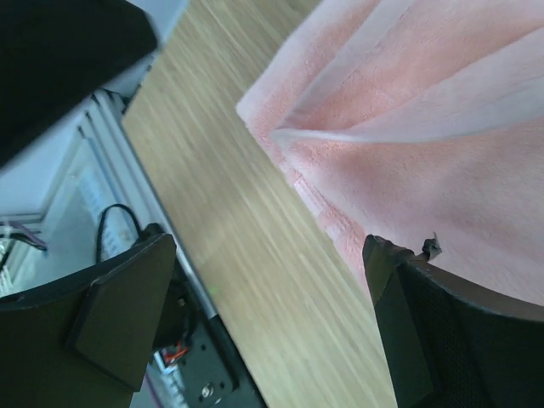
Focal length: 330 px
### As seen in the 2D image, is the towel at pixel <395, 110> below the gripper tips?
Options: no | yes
no

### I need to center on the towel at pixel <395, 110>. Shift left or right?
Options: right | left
right

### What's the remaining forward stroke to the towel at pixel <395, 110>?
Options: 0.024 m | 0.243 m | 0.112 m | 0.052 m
0.112 m

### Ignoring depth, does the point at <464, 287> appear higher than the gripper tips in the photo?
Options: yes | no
no

